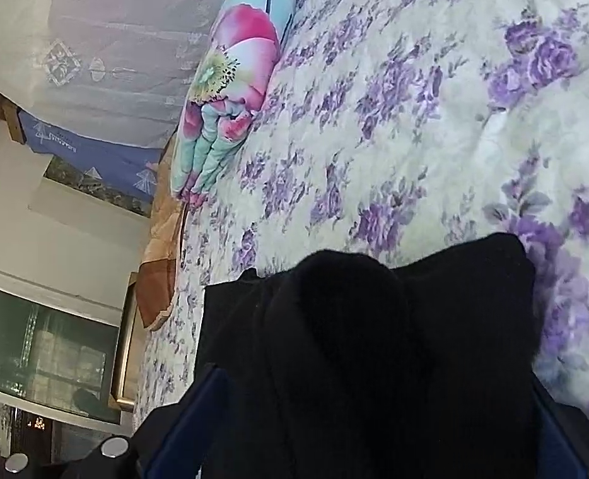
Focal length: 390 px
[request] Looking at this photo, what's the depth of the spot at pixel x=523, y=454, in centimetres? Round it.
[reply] 7 cm.
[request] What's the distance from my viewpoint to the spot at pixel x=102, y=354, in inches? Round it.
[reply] 69 in.
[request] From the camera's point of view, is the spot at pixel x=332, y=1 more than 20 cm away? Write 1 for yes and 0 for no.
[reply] 1
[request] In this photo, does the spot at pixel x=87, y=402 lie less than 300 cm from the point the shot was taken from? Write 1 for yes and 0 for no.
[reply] 1
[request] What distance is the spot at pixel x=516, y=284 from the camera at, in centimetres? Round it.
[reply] 10 cm.
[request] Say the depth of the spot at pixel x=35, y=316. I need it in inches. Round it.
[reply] 64 in.
